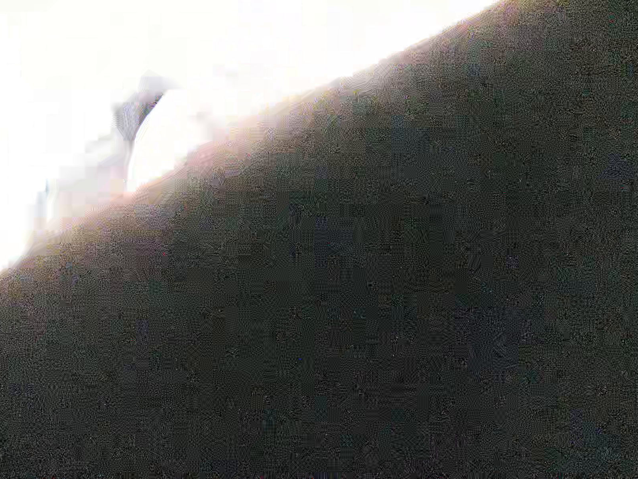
**depth of the spot at x=25, y=41 relative to the spot at x=335, y=435, how much more**
6 inches

**Looking at this photo, what's the depth of the spot at x=19, y=64?**
8 inches

**Say the depth of the spot at x=41, y=102.**
8 inches

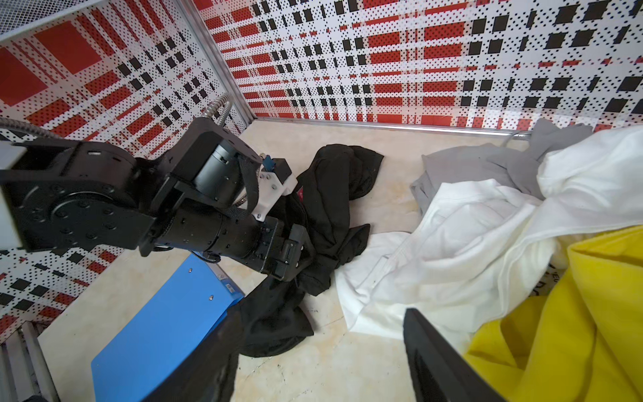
**depth of the spot at x=483, y=126 relative to the spot at x=185, y=156, how much more**
12 inches

**Looking at this photo, what's the depth of the spot at x=427, y=220?**
14 inches

**Say the depth of the spot at x=207, y=127.**
8 inches

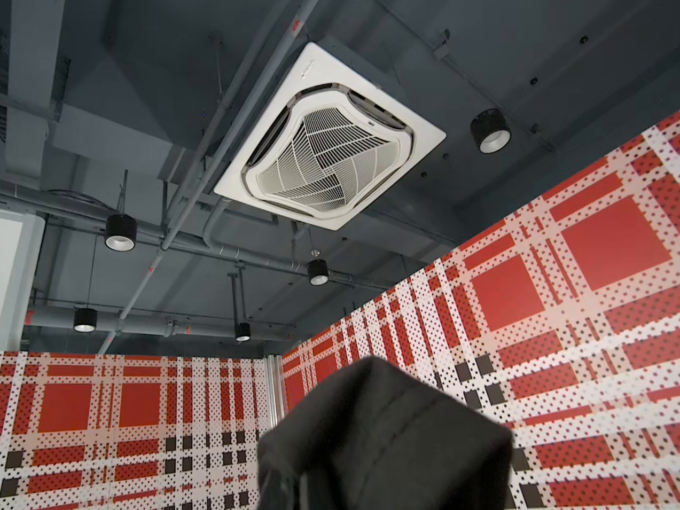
**depth of the spot at x=87, y=134 relative to the spot at x=537, y=361, how much more**
54 inches

**Looking at this photo, what's the depth of the spot at x=181, y=378?**
26 inches

**Say the depth of the spot at x=371, y=29.**
92 inches

